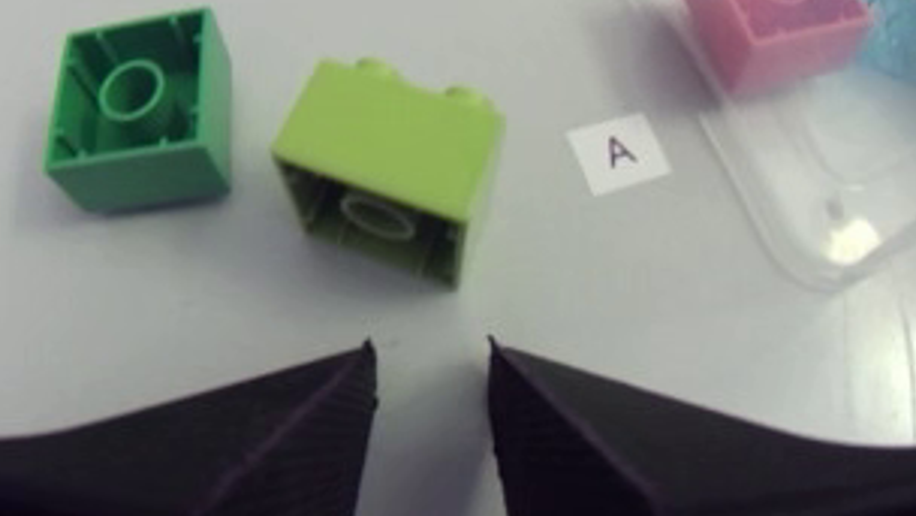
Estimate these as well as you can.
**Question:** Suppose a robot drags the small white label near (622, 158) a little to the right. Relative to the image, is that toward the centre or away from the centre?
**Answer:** away from the centre

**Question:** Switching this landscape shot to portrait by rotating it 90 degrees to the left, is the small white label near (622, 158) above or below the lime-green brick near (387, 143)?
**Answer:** above

